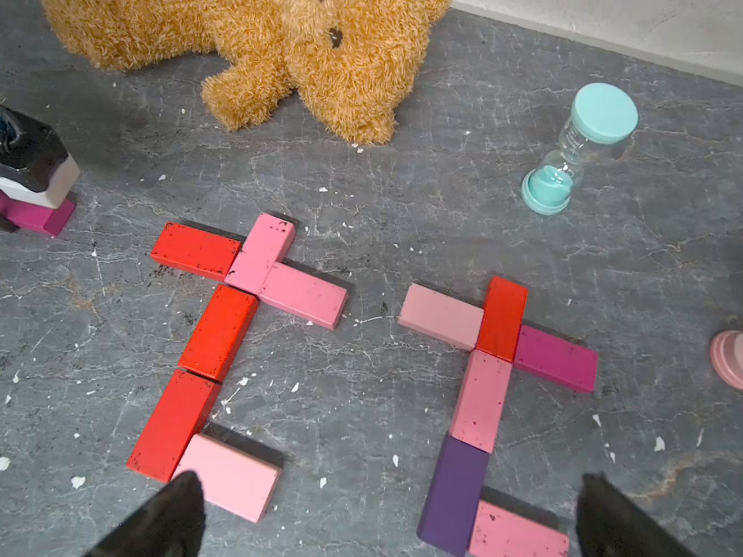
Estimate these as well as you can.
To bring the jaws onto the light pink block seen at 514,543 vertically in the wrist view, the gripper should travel 15.8 cm down.
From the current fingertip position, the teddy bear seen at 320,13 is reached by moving 5.8 cm to the left, 12.4 cm up and 26.4 cm forward.
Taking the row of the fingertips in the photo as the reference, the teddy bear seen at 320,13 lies above it.
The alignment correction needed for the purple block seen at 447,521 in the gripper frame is 3.1 cm to the right and 14.8 cm down.
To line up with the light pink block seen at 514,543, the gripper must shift right.
